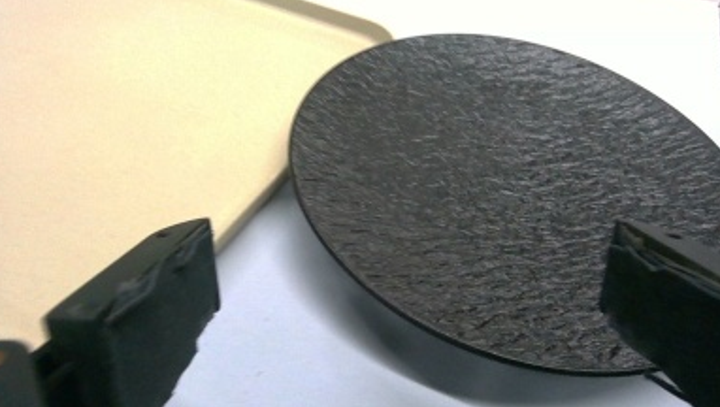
Could you estimate how far pixel (278, 270) is from the camera?
[1] 375 mm
[2] 171 mm
[3] 78 mm
[2]
Guess how far the plate located at (521, 191) is from the lens.
[1] 194 mm
[2] 116 mm
[1]
Could you check which is nearer to the camera, pixel (700, 230) or pixel (55, 147)?
[1] pixel (700, 230)
[2] pixel (55, 147)
[1]
Which of pixel (215, 123) or pixel (694, 76) is the shorter distance from the camera?
[1] pixel (215, 123)
[2] pixel (694, 76)
[1]
Depth-wise, pixel (302, 398) or pixel (575, 255): which comes first?
[1] pixel (302, 398)
[2] pixel (575, 255)
[1]
